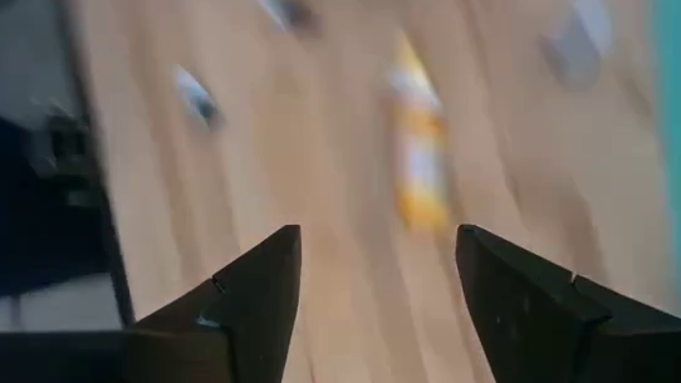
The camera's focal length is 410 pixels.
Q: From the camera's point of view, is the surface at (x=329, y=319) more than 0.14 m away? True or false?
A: true
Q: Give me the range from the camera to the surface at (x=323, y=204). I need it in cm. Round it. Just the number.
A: 33
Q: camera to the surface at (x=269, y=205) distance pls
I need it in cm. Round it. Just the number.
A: 34
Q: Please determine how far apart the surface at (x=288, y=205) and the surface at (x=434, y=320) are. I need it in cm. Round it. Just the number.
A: 14
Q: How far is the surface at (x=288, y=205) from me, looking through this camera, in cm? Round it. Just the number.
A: 34
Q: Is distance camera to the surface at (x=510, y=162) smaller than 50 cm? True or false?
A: true
